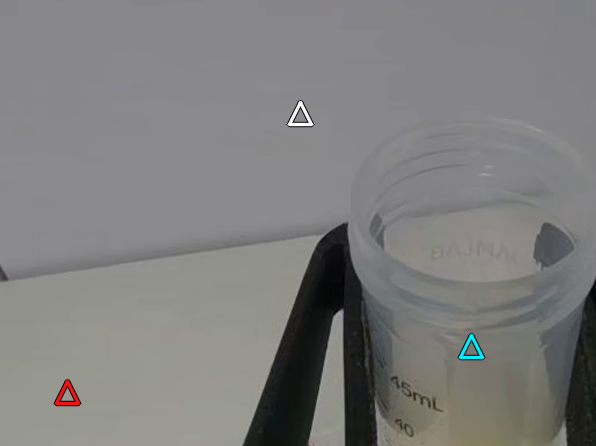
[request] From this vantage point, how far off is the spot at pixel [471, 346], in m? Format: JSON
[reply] {"result_m": 0.094}
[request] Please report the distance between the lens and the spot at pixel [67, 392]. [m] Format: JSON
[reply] {"result_m": 0.346}
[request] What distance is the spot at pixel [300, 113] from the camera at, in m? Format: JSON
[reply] {"result_m": 0.364}
